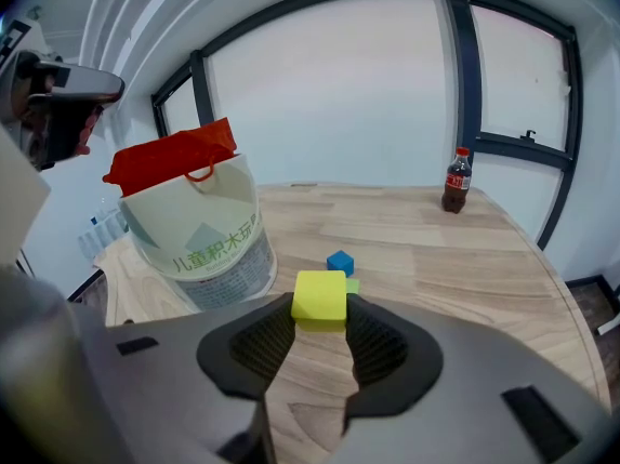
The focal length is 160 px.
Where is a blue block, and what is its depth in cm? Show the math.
Pixel: (341, 261)
Edges: (328, 258), (353, 266)
Apparent span = sqrt((353 - 328)^2 + (266 - 258)^2) = 26 px
Physical span ≈ 3.8 cm
Distance = focal length * physical span / apparent span = 160 * 3.8 / 26 = 23.4 cm
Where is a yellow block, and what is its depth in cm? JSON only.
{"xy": [319, 305], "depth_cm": 10.0}
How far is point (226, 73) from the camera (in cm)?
86.0
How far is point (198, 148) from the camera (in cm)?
12.0
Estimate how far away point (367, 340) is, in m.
0.076
